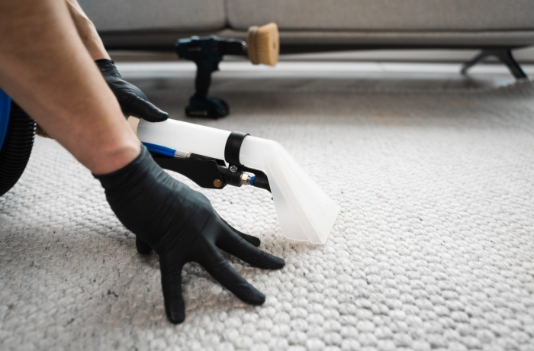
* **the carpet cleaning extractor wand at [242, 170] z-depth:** 42.2 cm.
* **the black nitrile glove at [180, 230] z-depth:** 34.9 cm.
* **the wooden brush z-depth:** 81.0 cm.
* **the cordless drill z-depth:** 83.7 cm.
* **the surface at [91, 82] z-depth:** 30.6 cm.
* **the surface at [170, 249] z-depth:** 35.0 cm.
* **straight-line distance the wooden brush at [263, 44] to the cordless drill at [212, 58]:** 11.6 cm.
